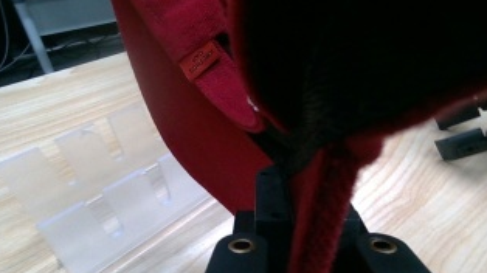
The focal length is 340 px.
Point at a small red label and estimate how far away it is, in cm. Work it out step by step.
Pixel: (197, 61)
Opposite edges: (185, 72), (216, 46)
Apparent size = √((216 - 185)² + (72 - 46)²) = 40 px
Physical size ≈ 1.8 cm
Depth = focal length × physical size / apparent size = 340 × 1.8 / 40 = 15.3 cm
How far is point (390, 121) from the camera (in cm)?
5.5
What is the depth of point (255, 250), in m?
0.073
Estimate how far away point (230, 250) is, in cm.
7.3
